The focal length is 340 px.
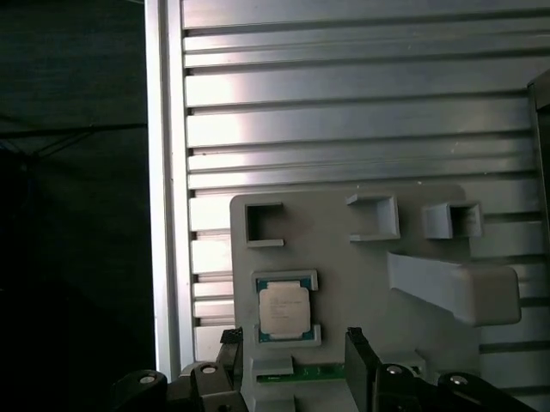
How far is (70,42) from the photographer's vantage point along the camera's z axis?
1.226m

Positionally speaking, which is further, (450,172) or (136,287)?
(136,287)

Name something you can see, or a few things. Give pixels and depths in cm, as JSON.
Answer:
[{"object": "cpu", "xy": [284, 309], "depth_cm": 29.3}]

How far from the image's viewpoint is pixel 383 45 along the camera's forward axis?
0.331 m

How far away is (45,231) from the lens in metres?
1.171

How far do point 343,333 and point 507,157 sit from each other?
0.747 feet

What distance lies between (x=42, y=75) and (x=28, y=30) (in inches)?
7.01

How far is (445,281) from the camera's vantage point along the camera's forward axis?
0.197 meters

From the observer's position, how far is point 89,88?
1.211 metres

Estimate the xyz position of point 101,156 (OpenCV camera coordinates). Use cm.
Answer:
(-60.2, -18.6, 119.1)

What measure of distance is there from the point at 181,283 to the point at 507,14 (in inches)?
16.12

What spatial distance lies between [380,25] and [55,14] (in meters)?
1.384

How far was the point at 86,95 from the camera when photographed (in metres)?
1.210

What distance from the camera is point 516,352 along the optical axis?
0.308 meters

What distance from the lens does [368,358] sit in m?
0.123

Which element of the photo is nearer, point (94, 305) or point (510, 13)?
point (510, 13)

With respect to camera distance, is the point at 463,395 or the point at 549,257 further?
the point at 549,257

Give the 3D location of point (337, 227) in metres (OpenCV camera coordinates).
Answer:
(0.059, 0.016, 0.313)
